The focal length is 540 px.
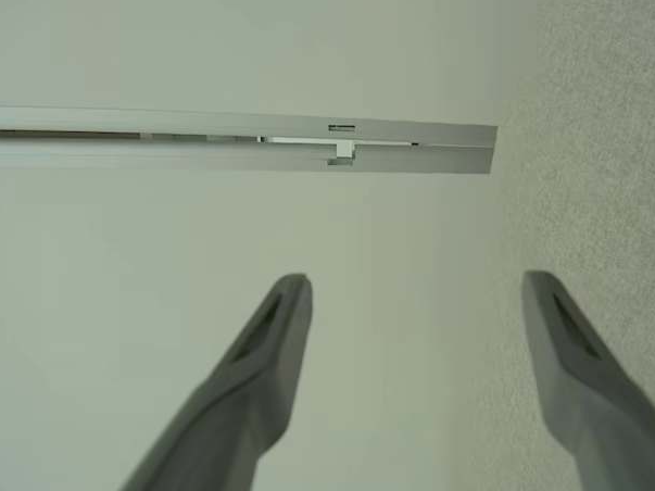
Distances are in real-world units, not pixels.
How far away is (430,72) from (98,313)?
0.64 meters

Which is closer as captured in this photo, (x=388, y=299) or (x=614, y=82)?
(x=614, y=82)

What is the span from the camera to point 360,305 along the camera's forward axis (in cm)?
88.8

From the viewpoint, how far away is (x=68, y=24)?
2.243 feet

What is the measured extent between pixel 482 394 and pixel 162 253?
573mm

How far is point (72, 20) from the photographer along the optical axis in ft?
2.23

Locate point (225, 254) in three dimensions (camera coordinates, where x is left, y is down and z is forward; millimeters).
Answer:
(151, 15, 848)

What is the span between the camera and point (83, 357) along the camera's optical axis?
37.64 inches

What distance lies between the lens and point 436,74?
0.68 m

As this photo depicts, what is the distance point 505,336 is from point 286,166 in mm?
475

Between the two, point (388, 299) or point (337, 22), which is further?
point (388, 299)

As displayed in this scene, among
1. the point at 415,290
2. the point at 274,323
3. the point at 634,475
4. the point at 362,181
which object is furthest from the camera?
the point at 415,290

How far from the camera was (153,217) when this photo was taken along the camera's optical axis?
2.691 feet

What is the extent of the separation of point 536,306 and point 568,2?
0.811ft

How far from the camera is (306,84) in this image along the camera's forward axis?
2.295 ft

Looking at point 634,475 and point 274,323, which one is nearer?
point 634,475

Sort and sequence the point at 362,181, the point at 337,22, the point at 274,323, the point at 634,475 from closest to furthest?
the point at 634,475 < the point at 274,323 < the point at 337,22 < the point at 362,181

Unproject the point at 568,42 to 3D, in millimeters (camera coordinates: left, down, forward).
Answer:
(-130, -109, 274)

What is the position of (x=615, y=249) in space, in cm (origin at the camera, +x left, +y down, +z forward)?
(-12.6, 0.2, 22.0)

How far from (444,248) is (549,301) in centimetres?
74.3

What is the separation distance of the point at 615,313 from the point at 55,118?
28.94 inches

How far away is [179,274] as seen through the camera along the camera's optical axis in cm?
86.7

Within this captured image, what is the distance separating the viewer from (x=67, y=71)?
28.07 inches
